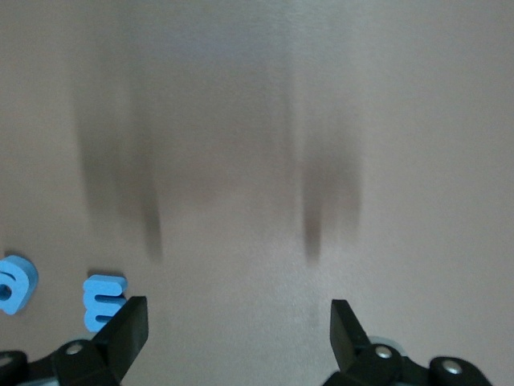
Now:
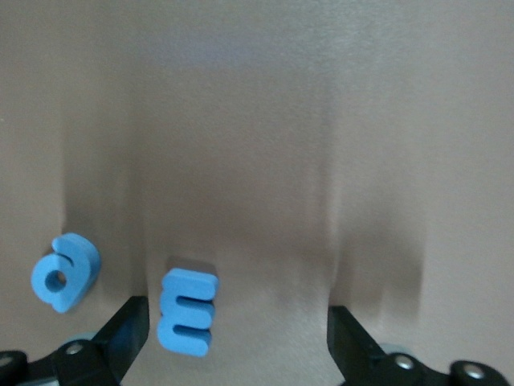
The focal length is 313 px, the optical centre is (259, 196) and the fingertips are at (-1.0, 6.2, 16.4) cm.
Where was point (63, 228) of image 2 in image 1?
[5, 252]
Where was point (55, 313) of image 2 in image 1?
[7, 315]
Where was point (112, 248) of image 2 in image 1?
[45, 264]
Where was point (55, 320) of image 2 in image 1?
[9, 320]
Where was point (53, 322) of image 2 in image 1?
[7, 321]
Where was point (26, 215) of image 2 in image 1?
out of view
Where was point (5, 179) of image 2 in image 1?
out of view
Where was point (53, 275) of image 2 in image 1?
[2, 288]
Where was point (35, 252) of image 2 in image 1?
out of view
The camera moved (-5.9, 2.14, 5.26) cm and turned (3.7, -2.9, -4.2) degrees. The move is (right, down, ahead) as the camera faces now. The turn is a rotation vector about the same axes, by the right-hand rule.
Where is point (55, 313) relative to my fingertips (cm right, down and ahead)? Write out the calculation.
Same point in image 1: (7, 315)
Lens distortion: small
With the camera's turn undone = (7, 315) rotated by (-3.7, 2.9, 4.2) degrees = (18, 315)
Shift in x = 18 - 55 = -37 px
Pixels from centre = 18 - 259 = -241 px
Depth = (focal length * move right - pixels from centre * move ahead) / shift = (313 * (-5.9) - (-241) * 5.26) / (-37) = (-1846.7 - (-1267.66)) / (-37) = -579.04 / (-37) = 15.6 cm
Right of the camera ~ -10.3 cm
Down from the camera ~ 5.9 cm
From the fingertips = (right, down, depth) - fingertips = (-10.3, 5.9, 15.6) - (-1.0, 6.2, 16.4) = (-9.3, -0.3, -0.8) cm
Would closing now pinch that exact spot? no
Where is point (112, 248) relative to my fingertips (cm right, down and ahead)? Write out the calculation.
Same point in image 1: (45, 264)
Lens distortion: small
With the camera's turn undone = (45, 264) rotated by (-3.7, 2.9, 4.2) degrees = (60, 268)
Shift in x = 60 - 112 = -52 px
Pixels from centre = 60 - 259 = -199 px
Depth = (focal length * move right - pixels from centre * move ahead) / shift = (313 * (-5.9) - (-199) * 5.26) / (-52) = (-1846.7 - (-1046.74)) / (-52) = -799.96 / (-52) = 15.4 cm
Right of the camera = (x - centre x) * depth / focal length = (112 - 259) * 15.4 / 313 = -7.2 cm
Down from the camera = (y - centre y) * depth / focal length = (248 - 196) * 15.4 / 313 = 2.6 cm
From the fingertips = (right, down, depth) - fingertips = (-7.2, 2.6, 15.4) - (-1.0, 6.2, 16.4) = (-6.2, -3.6, -1.0) cm
Would closing now pinch that exact spot? no
